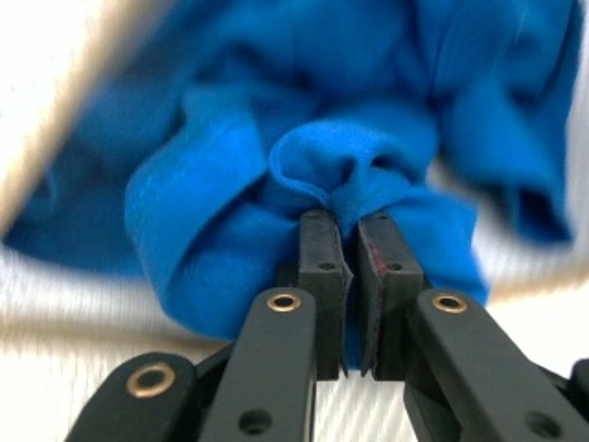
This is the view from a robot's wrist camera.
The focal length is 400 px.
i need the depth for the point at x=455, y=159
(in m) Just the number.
0.162
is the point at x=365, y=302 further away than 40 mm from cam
yes
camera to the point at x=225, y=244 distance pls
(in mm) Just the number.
109
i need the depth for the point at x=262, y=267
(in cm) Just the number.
10.6
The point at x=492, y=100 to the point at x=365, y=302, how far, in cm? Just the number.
11.5
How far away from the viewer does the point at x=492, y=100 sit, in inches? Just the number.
6.1
